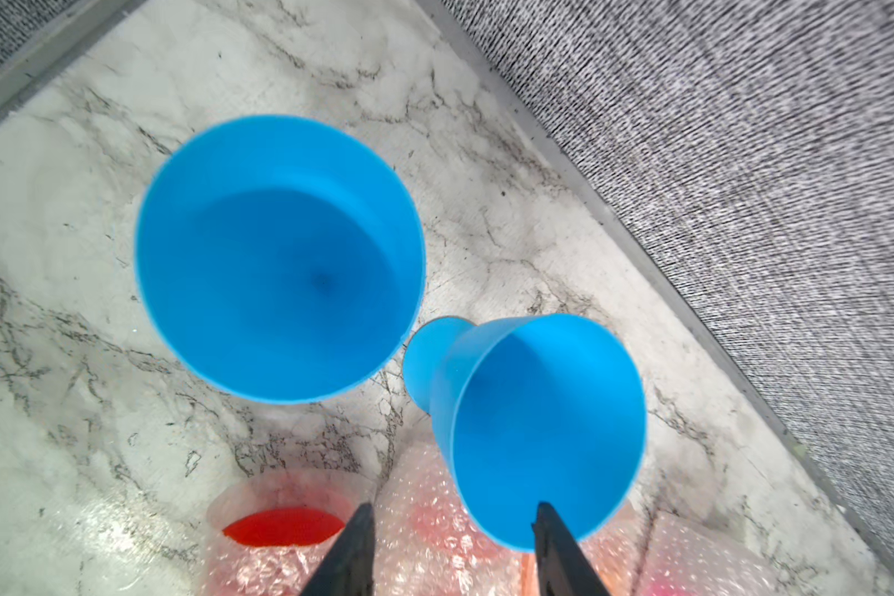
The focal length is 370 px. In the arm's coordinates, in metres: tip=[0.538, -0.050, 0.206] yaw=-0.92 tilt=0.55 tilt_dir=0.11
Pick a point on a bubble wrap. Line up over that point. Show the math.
Bubble wrap: at (704, 590)
Going straight down, the gripper lands at: (369, 379)
Error right in the picture ≈ 0.258 m
Error up in the picture ≈ -0.163 m
Picture right, in the arm's axes = (cos(yaw), sin(yaw)) = (cos(-0.92), sin(-0.92)) = (0.606, -0.796)
Picture up, in the arm's axes = (-sin(yaw), cos(yaw)) = (0.796, 0.606)
Move = error right · picture right + error up · picture up = 0.258 · (0.606, -0.796) + (-0.163) · (0.796, 0.606) = (0.027, -0.304) m
Goal = tip + move = (0.538, -0.050) + (0.027, -0.304) = (0.565, -0.354) m
Length of the move = √(0.027² + (-0.304)²) = 0.305 m
Lined up already (within 0.02 m)? 0.305 ≥ 0.02, so no
